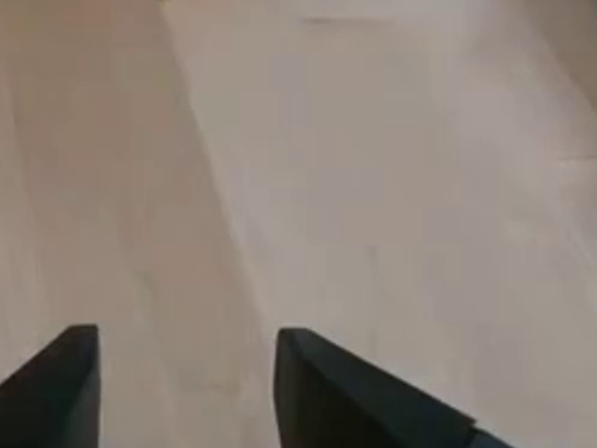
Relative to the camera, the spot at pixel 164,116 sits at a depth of 20 centimetres.
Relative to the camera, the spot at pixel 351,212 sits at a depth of 20 centimetres.
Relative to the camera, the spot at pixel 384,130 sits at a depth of 23 centimetres.
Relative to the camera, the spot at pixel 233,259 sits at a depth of 18 centimetres.
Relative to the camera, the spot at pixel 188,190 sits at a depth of 19 centimetres.
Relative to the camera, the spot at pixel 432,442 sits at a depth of 7 centimetres.
